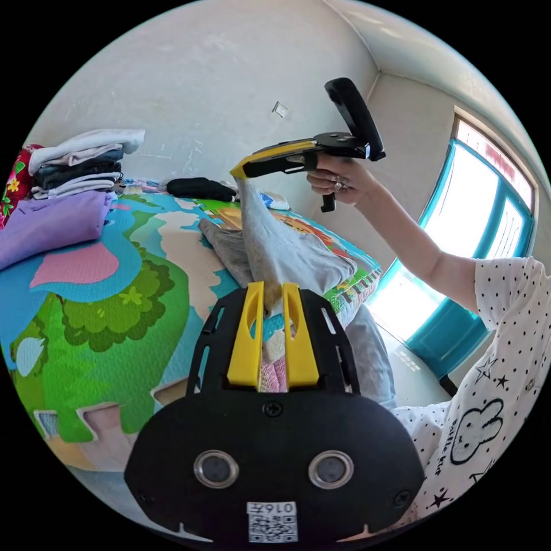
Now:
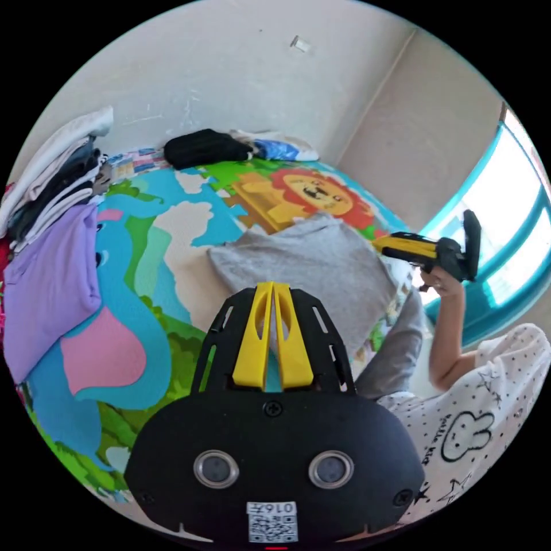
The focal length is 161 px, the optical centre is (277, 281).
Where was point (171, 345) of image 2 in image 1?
[144, 265]
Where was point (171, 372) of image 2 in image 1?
[134, 280]
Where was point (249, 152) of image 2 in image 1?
[233, 196]
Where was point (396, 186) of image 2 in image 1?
[362, 233]
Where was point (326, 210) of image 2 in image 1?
hidden
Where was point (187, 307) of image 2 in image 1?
[167, 251]
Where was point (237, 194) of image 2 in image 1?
[219, 215]
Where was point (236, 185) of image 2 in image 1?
[220, 210]
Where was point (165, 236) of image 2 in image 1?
[161, 221]
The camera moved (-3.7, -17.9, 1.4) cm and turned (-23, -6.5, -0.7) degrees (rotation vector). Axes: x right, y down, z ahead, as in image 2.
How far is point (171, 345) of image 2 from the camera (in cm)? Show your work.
Same point in image 1: (144, 265)
Lens distortion: too large to triangulate
Depth ≈ 16.7 cm
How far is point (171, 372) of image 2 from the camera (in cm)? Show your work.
Same point in image 1: (134, 280)
Lens distortion: too large to triangulate
Depth ≈ 15.1 cm
